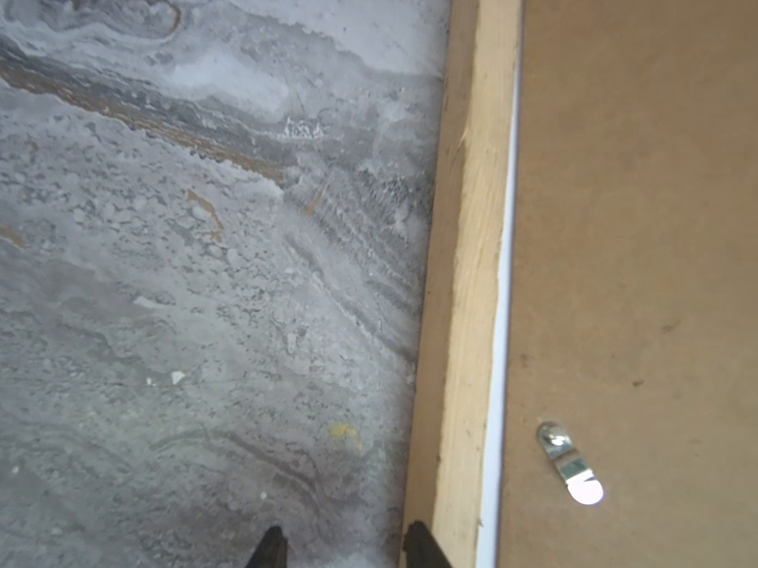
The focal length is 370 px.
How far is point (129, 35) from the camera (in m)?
0.109
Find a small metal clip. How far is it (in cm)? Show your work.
Pixel: (585, 487)
Endpoints: (543, 423), (595, 503)
Span in pixels = √((595 - 543)² + (503 - 423)²) = 95 px
Real span ≈ 3.2 cm
Depth = focal length × real span / span in pixels = 370 × 3.2 / 95 = 12.5 cm
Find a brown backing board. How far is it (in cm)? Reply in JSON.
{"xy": [699, 297], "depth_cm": 13.9}
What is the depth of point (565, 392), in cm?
12.8
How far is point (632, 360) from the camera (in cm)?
13.3
